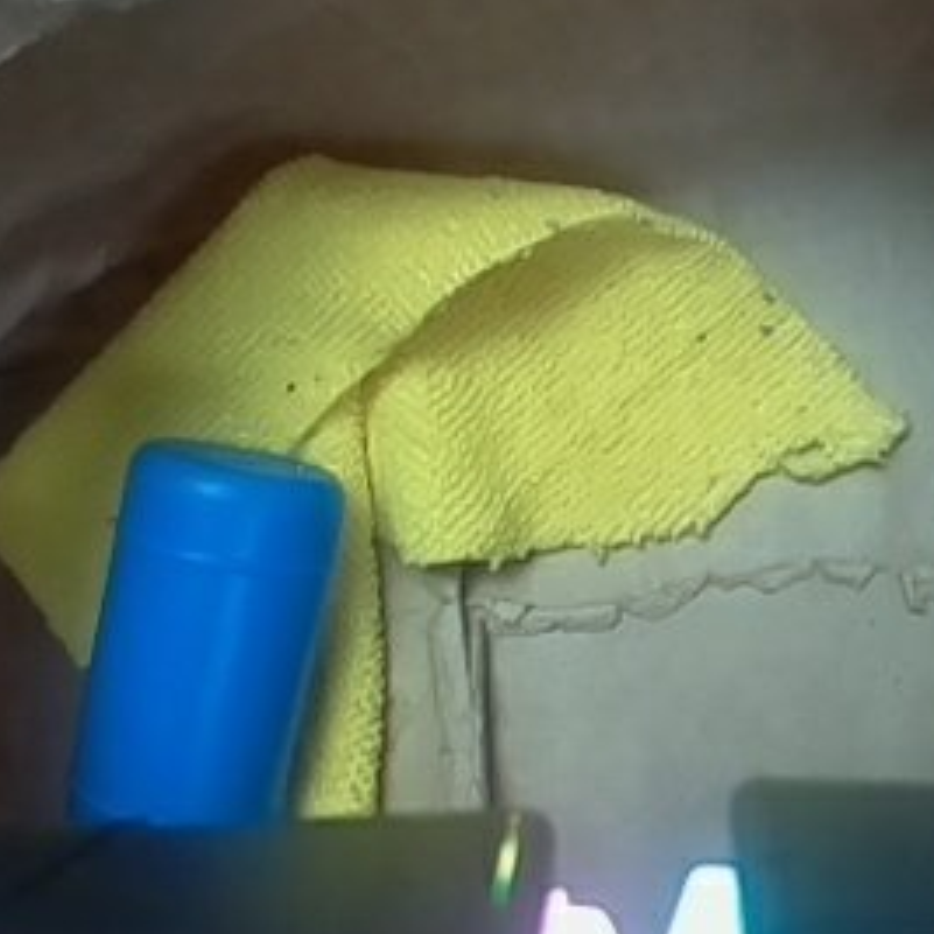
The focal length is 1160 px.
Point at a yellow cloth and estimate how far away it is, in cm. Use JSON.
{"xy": [477, 383], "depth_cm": 20.2}
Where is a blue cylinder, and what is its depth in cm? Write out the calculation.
Position in the image: (208, 620)
Edge pixels: (100, 623), (313, 664)
Size in the image = √((313 − 100)² + (664 − 623)²) = 217 px
True size ≈ 3.3 cm
Depth = focal length × true size / size in the image = 1160 × 3.3 / 217 = 17.6 cm
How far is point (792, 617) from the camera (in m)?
0.21
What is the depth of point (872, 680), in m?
0.20
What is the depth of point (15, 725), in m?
0.21
